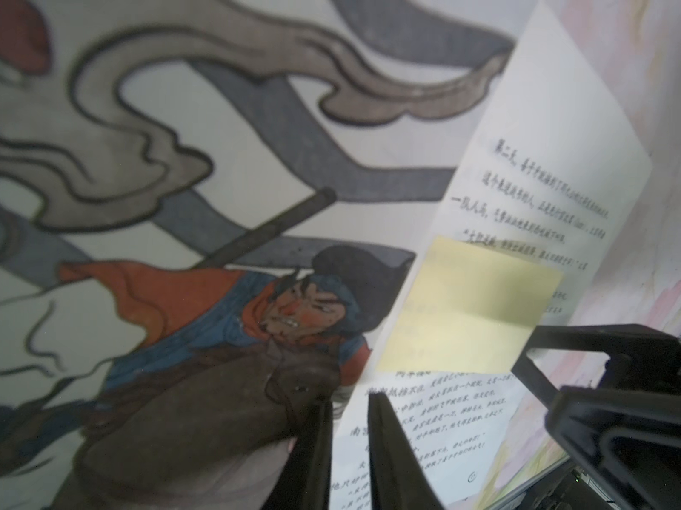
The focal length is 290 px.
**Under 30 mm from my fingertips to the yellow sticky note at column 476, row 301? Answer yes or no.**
no

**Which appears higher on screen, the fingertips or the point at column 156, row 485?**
the fingertips

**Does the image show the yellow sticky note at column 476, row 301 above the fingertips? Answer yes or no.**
yes

